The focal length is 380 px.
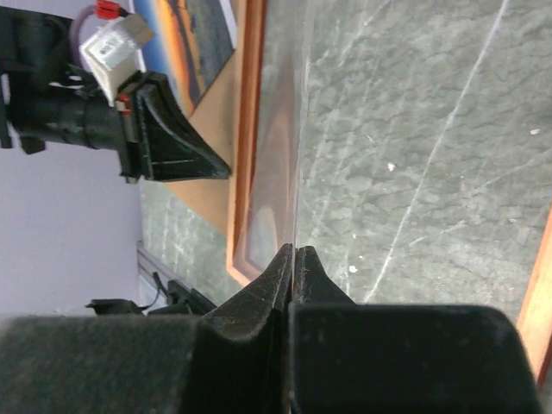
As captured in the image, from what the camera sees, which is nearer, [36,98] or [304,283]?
[304,283]

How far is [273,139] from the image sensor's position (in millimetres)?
389

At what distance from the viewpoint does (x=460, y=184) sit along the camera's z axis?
22.6cm

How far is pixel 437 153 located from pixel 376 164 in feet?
0.17

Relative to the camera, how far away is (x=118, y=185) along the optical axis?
783mm

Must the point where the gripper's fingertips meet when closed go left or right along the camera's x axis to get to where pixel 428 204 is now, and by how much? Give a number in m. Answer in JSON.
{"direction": "right", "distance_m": 0.094}

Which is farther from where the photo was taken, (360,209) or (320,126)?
(320,126)

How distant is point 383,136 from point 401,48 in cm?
6.2

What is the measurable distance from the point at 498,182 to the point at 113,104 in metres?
0.32

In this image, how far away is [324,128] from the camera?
1.058ft

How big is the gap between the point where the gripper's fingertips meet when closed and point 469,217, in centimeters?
13.4

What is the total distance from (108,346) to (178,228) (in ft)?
2.04

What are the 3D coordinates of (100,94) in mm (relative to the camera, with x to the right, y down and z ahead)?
(-168, -109, 377)

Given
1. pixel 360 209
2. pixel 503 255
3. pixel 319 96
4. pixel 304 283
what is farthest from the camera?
pixel 319 96

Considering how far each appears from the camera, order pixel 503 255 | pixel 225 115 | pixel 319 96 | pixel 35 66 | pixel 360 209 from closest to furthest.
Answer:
pixel 503 255 < pixel 360 209 < pixel 319 96 < pixel 35 66 < pixel 225 115

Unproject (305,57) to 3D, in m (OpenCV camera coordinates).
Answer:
(0.027, -0.135, 0.334)

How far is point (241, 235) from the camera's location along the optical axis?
17.43 inches

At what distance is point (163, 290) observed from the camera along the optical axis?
2.228 feet

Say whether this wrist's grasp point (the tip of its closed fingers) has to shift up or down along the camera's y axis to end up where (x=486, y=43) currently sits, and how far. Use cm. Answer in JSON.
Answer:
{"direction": "up", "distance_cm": 11.3}

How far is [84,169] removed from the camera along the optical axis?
2.445 ft

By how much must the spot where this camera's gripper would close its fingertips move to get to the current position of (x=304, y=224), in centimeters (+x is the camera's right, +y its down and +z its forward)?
(1.9, -0.1, 21.0)

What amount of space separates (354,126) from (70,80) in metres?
0.28

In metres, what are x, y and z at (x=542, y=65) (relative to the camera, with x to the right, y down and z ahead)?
(0.140, -0.075, 0.181)

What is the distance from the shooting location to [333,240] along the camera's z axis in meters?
0.33

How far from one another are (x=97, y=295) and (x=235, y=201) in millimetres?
531

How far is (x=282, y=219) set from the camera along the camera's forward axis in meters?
0.39

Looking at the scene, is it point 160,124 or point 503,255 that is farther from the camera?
point 160,124
